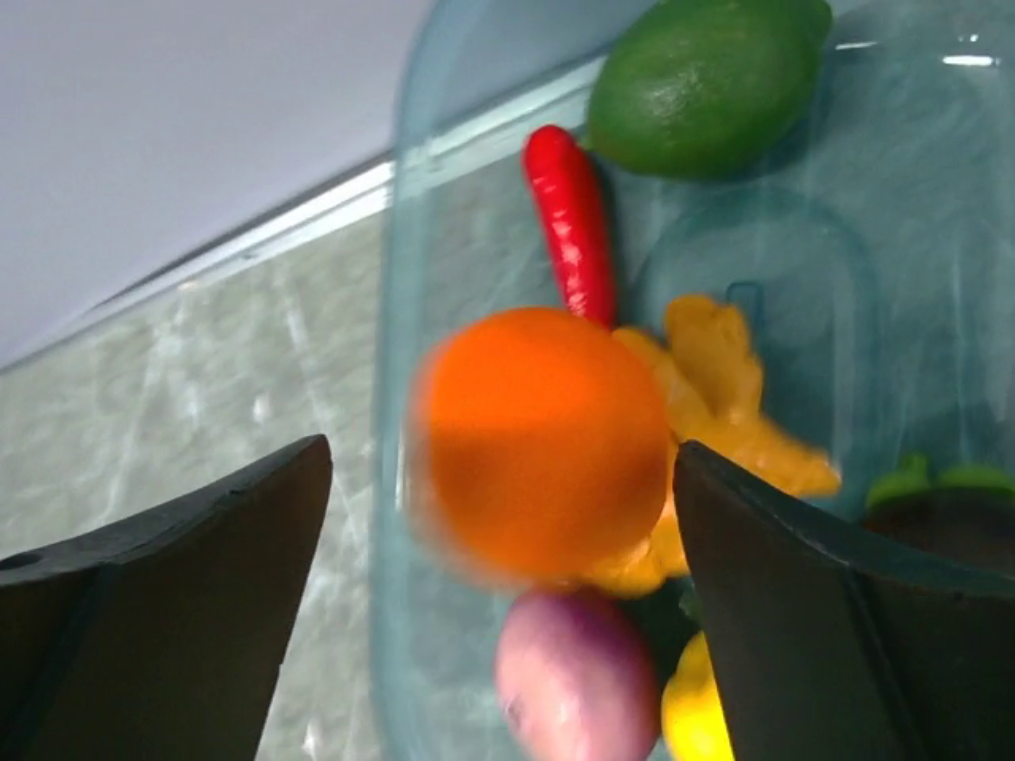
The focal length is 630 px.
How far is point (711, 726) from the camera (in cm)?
20.1
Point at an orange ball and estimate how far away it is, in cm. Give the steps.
Location: (541, 428)
Edge pixels: (530, 309), (552, 580)
Size in pixels = √((552 - 530)² + (580 - 309)²) = 272 px
Actual size ≈ 6.5 cm
Depth = focal length · actual size / size in pixels = 630 · 6.5 / 272 = 15.1 cm
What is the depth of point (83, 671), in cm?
6.9
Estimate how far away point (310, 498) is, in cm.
13.9
